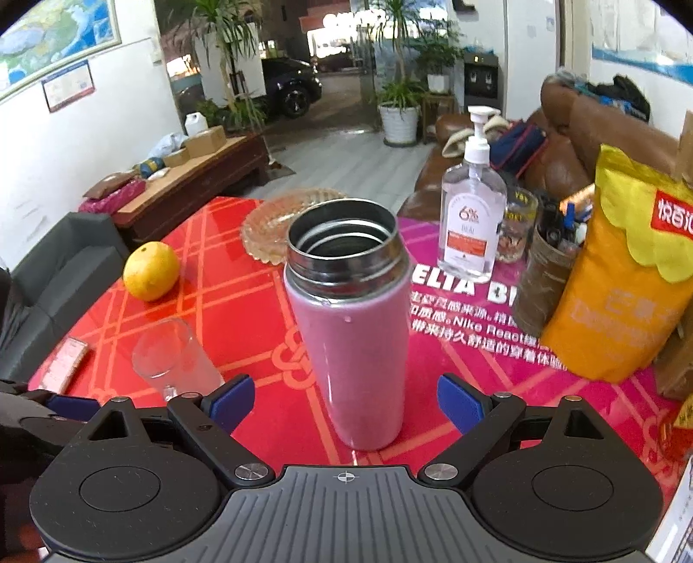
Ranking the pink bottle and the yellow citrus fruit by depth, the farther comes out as the yellow citrus fruit.
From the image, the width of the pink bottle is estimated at 5.6 cm.
